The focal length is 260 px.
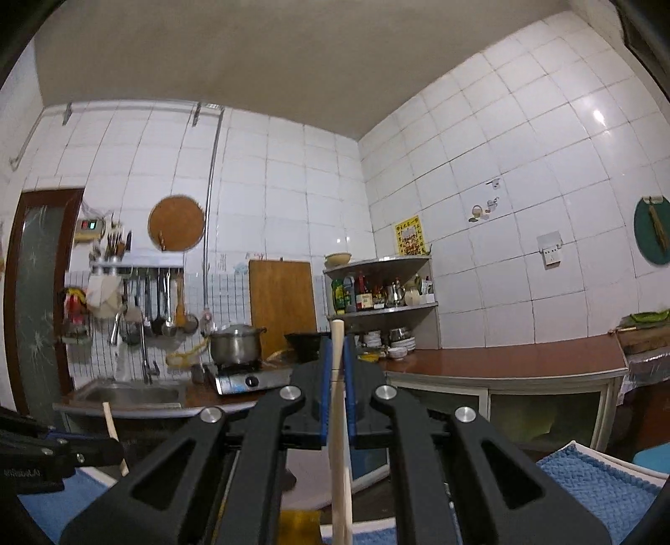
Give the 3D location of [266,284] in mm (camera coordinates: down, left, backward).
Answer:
(55, 423, -1549)

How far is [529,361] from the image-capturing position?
2.640ft

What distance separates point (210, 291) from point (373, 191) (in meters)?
1.568

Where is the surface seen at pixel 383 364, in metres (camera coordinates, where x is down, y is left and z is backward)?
(0.504, -0.273, -1.394)

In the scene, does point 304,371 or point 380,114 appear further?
point 380,114

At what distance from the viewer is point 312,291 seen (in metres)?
1.716

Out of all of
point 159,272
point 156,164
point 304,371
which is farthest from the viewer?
point 156,164

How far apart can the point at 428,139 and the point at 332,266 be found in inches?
47.23

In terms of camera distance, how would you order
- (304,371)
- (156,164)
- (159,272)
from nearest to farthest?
1. (304,371)
2. (159,272)
3. (156,164)

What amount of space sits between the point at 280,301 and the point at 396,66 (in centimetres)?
187.6

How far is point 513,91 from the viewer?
3.322 feet

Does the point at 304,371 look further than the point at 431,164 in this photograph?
No

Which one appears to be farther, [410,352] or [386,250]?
[386,250]

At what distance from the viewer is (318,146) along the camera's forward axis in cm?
204.8

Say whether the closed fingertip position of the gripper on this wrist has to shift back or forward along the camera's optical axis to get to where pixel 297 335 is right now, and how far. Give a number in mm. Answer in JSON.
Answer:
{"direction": "forward", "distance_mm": 1128}

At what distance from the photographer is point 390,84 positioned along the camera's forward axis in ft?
5.220

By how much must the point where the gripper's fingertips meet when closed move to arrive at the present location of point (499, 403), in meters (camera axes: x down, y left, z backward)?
(0.439, -0.605, -0.598)

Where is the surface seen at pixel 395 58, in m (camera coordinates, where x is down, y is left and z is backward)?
(-1.540, -0.421, -1.312)

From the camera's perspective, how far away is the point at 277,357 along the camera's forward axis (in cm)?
139.6

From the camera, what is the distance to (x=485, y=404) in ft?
2.467

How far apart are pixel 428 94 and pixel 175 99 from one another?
1.973 metres

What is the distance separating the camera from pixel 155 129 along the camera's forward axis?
126.8 cm

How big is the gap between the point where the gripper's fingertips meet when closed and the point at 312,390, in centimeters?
4.7

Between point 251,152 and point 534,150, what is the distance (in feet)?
6.154

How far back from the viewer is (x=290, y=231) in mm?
1738

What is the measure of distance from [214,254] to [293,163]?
963 millimetres

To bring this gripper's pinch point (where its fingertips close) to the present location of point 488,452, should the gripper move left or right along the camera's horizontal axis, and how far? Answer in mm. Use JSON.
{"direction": "right", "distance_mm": 41}
